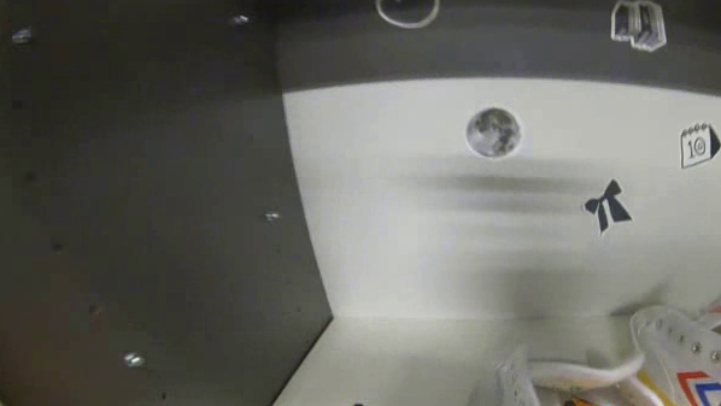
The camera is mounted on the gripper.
Query: How far are the shelf at (403, 388) and point (633, 301) from each other? Tell me briefly.
Result: Just about 24.5 cm.
Query: Distance from camera to the shelf at (403, 388): does it exceed 50 cm?
Result: no
Query: Distance of point (715, 133) from the lens? Tell me briefly.
Result: About 20.9 cm from the camera.
Query: what depth is point (276, 329) at
Tell me briefly.
Result: That's 28.3 cm.
Query: Please report the distance between the lens and point (616, 123). Tell me briefly.
Result: Looks like 23.6 cm.
Query: Say the depth of point (308, 370). Tell me briefly.
Result: Estimated at 30.4 cm.
Query: What's the straight distance from point (715, 133) over to point (276, 329)? Tell me briefly.
Result: That's roughly 39.9 cm.
